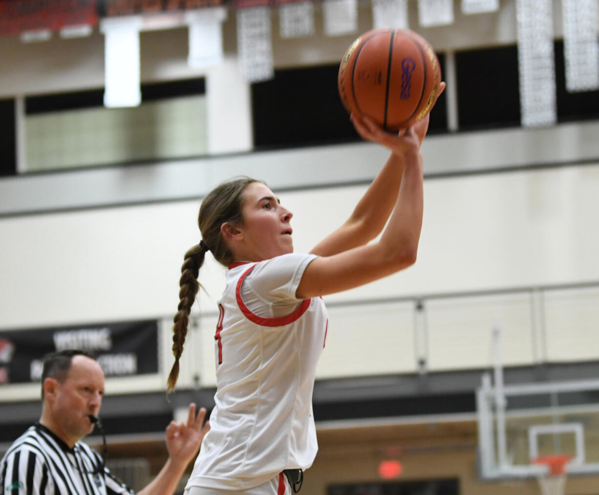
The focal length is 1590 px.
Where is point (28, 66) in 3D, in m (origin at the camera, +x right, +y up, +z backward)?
(-4.00, 2.67, -23.46)

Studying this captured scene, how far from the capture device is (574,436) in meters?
15.6

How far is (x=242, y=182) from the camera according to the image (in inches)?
187

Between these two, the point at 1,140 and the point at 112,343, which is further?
the point at 1,140

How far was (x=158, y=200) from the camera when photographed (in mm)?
22546

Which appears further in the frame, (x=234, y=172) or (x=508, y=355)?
(x=234, y=172)

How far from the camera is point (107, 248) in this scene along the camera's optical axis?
22406 mm

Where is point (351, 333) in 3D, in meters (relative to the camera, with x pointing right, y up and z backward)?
(0.63, -1.05, -19.42)

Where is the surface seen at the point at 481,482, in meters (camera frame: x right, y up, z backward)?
(2.21, -2.86, -19.35)

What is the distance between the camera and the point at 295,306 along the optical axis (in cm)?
418

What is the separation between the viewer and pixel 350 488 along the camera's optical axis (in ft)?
73.3

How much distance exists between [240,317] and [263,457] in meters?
0.40

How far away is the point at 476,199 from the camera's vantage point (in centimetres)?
2118

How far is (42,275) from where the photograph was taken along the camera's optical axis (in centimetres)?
2252

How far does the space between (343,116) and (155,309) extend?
376cm

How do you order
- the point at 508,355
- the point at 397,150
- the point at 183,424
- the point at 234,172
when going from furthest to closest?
1. the point at 234,172
2. the point at 508,355
3. the point at 183,424
4. the point at 397,150

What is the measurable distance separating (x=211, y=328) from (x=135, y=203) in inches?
139

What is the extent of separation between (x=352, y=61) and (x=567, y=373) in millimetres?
14207

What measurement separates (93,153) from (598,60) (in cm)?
838

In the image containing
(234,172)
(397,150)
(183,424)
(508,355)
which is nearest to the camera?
(397,150)

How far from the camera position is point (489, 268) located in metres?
20.9

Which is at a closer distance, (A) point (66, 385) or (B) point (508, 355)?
(A) point (66, 385)

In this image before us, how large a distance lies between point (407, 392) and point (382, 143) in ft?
47.8
